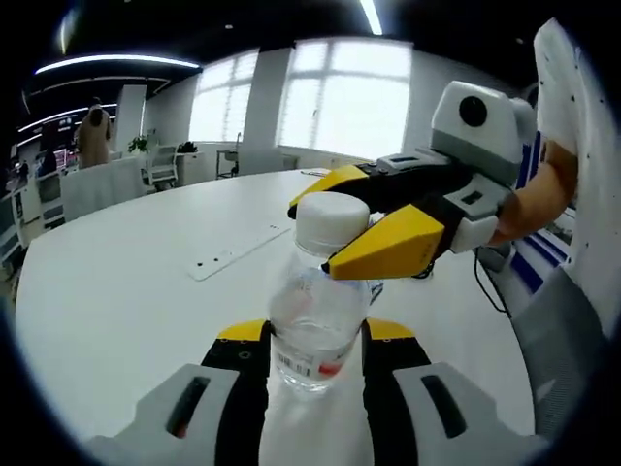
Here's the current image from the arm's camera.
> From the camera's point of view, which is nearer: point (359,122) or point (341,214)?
Point (341,214).
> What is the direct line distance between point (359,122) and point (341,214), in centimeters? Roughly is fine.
258 cm.
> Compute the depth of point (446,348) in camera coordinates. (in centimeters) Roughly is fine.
21 cm.
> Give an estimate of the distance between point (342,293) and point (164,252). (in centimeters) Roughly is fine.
39 cm.
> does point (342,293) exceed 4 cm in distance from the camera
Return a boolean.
True
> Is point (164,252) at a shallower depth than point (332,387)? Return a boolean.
False
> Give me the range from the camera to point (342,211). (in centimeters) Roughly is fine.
8 cm.
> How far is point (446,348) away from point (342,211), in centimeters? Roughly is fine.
28 cm.
